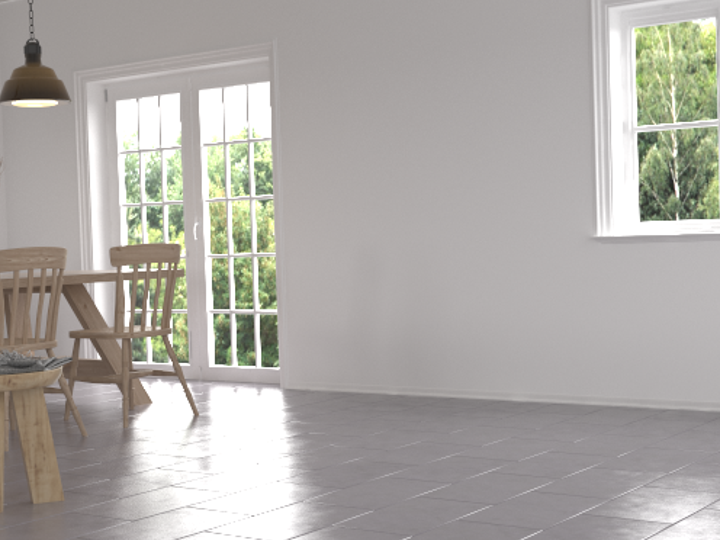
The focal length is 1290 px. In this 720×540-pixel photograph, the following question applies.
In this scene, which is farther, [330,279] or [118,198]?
[118,198]

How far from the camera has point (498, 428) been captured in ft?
19.3

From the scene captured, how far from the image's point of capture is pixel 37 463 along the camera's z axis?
4.47 m

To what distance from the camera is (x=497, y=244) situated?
6.89 metres

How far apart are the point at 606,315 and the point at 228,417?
1.98m

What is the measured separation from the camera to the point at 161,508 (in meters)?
4.32

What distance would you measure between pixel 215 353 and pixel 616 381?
286 cm

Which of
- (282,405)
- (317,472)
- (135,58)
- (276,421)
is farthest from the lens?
(135,58)

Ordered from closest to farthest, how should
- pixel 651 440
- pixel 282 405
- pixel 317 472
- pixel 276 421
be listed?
pixel 317 472, pixel 651 440, pixel 276 421, pixel 282 405

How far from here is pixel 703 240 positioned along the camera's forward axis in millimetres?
6250

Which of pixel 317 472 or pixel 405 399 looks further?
pixel 405 399

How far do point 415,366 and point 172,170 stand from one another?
2334 mm

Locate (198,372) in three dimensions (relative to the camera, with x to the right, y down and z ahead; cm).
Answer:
(-106, 67, 838)

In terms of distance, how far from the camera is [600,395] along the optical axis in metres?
6.59

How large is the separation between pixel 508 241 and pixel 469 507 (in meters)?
2.82

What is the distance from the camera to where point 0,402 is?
172 inches

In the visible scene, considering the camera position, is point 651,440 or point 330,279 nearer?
point 651,440

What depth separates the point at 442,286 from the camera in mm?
7090

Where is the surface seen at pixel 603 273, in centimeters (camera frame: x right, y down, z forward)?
(123, 2, 655)

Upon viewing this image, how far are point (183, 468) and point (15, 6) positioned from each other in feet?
16.3

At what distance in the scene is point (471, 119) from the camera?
22.8 ft

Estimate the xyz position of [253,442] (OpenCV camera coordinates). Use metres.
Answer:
(-0.48, 0.77, 5.71)

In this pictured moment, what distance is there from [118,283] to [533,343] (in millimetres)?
2176
